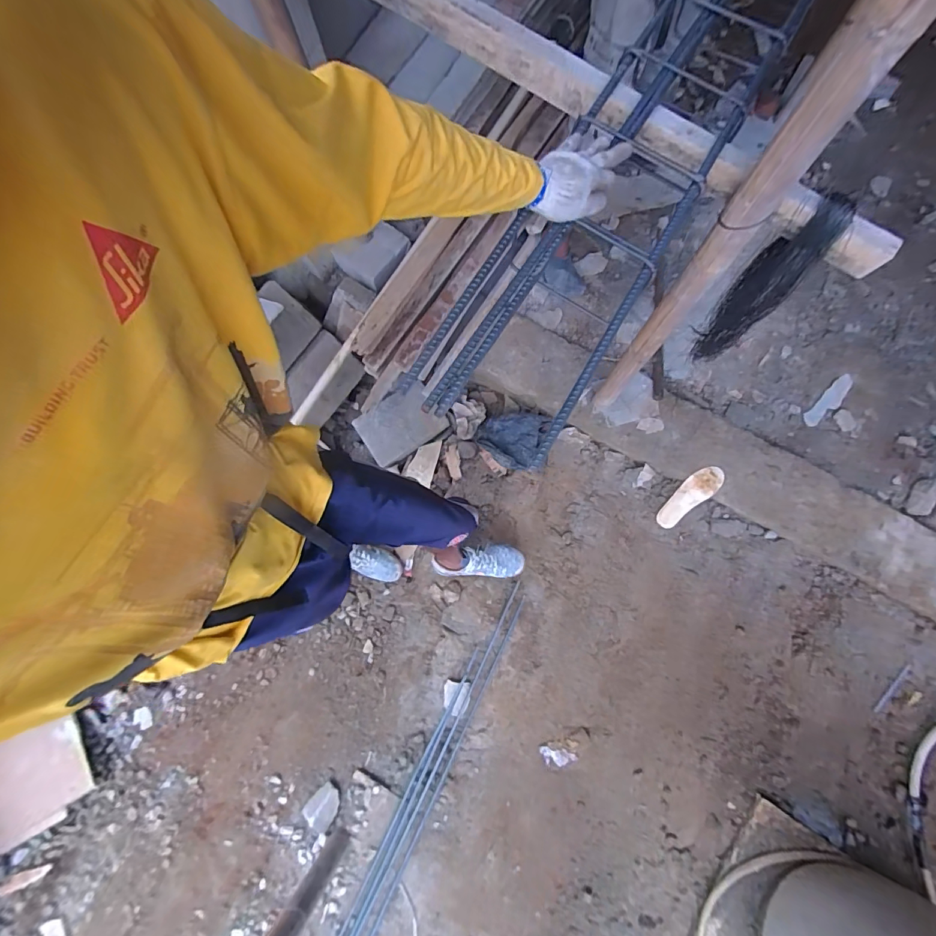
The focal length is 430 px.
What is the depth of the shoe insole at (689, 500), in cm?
146.4
